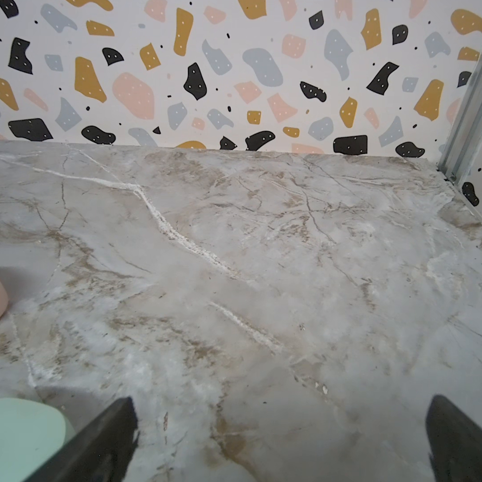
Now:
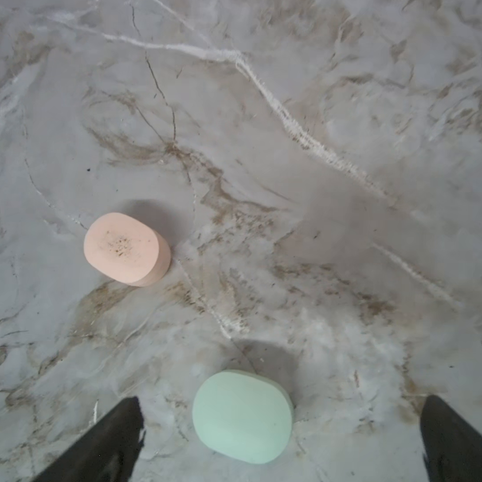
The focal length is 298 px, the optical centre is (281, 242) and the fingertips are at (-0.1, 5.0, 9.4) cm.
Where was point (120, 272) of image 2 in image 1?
out of view
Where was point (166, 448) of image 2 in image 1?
out of view
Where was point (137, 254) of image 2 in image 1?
out of view
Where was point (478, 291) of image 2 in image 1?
[294, 337]
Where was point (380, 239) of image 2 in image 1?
[218, 299]
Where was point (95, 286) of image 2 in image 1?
out of view
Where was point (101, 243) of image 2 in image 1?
out of view
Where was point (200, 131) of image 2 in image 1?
[85, 224]
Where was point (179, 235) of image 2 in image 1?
[25, 294]
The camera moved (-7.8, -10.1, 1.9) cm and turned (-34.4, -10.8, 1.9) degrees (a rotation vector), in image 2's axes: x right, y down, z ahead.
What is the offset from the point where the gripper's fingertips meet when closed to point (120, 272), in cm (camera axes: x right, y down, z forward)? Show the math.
Same point in image 1: out of view, so can't triangulate
Depth by eye ≈ 20.1 cm
Right of the camera = (x − centre x) × depth ÷ focal length = (120 − 281) × 20.1 ÷ 298 = -10.9 cm
Down from the camera = (y − centre y) × depth ÷ focal length = (272 − 242) × 20.1 ÷ 298 = 2.0 cm
From the fingertips = (right, down, depth) − fingertips = (-10.9, 2.0, 20.1) − (-0.1, 5.0, 9.4) = (-10.8, -3.0, 10.7) cm
Between the fingers? no
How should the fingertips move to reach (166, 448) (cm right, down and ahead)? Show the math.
Same point in image 1: out of view, so can't triangulate
Depth by eye ≈ 19.3 cm
Right of the camera ≈ -7.5 cm
Down from the camera ≈ 12.5 cm
From the fingertips = (right, down, depth) − fingertips = (-7.5, 12.5, 19.3) − (-0.1, 5.0, 9.4) = (-7.4, 7.5, 9.9) cm
Between the fingers? no
